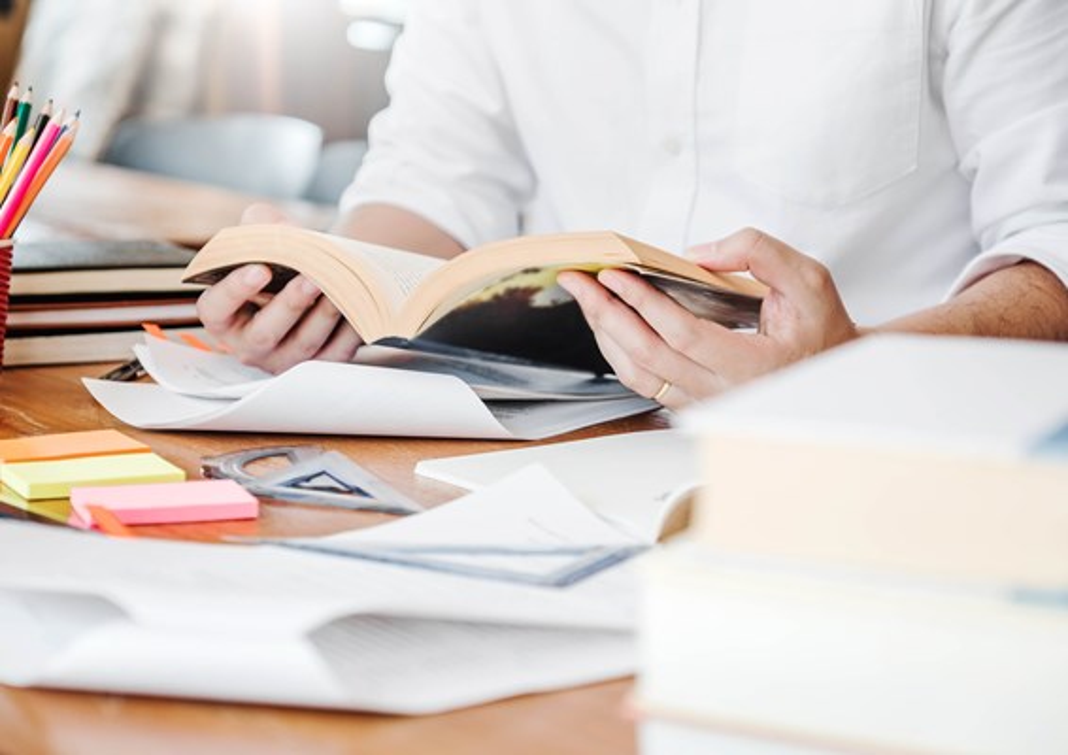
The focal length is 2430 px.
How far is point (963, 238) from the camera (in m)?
1.49
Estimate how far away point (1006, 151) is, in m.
1.39
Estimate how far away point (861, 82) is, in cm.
143.5
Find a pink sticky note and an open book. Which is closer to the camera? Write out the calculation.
Pink sticky note: pixel (165, 503), depth ≈ 100.1 cm
Open book: pixel (474, 287), depth ≈ 114.3 cm
Comparison: 100.1 < 114.3
Closer to the camera: pink sticky note
